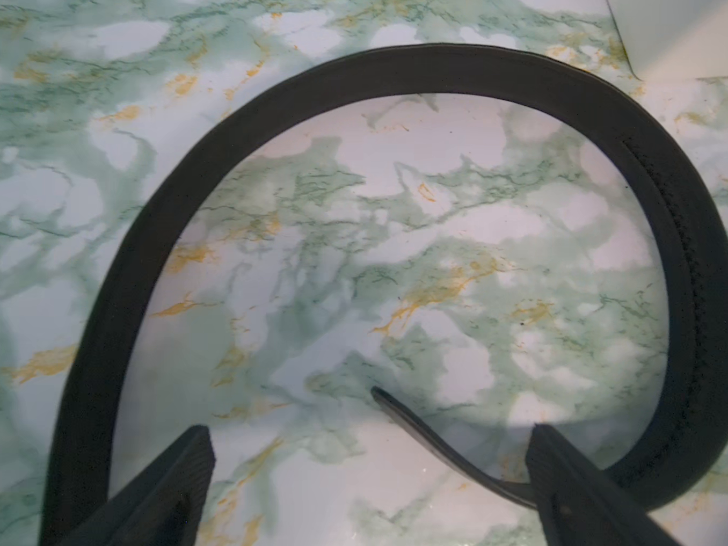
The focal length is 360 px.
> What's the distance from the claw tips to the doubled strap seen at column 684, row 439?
I estimate 163 mm.
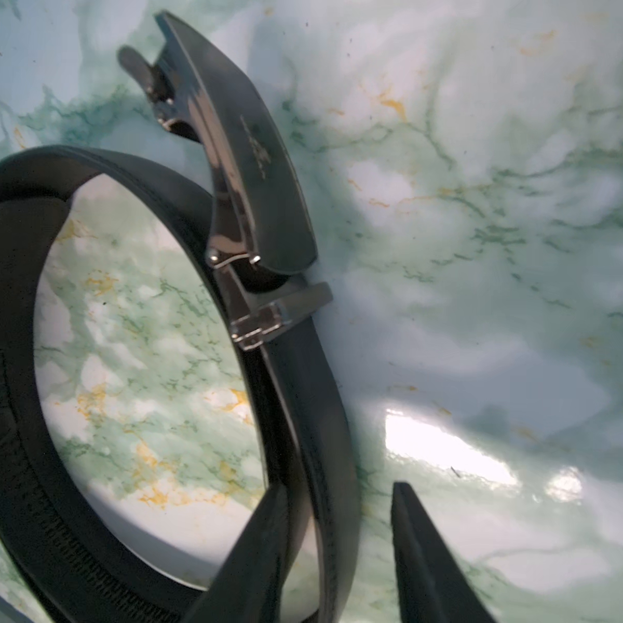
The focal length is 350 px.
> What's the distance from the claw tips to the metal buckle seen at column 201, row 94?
I estimate 106 mm.
